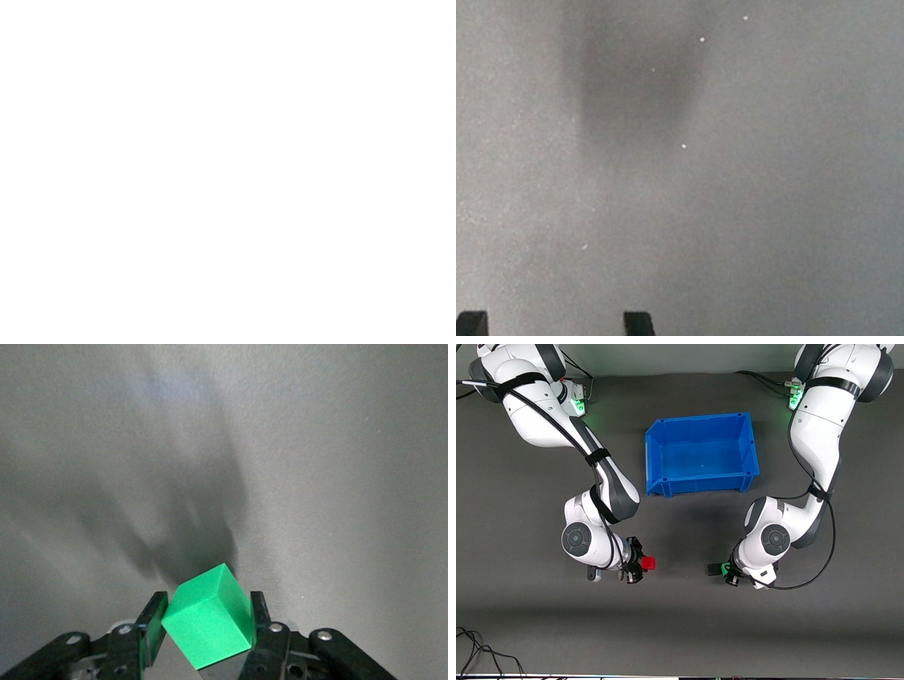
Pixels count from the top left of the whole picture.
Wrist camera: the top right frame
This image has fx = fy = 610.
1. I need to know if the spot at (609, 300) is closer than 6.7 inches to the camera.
no
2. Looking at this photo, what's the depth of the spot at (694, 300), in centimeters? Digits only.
27.3
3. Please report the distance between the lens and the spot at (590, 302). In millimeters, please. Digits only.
265
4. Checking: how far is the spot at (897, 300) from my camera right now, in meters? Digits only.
0.288
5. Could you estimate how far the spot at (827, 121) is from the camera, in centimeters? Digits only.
24.8
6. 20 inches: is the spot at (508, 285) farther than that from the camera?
no
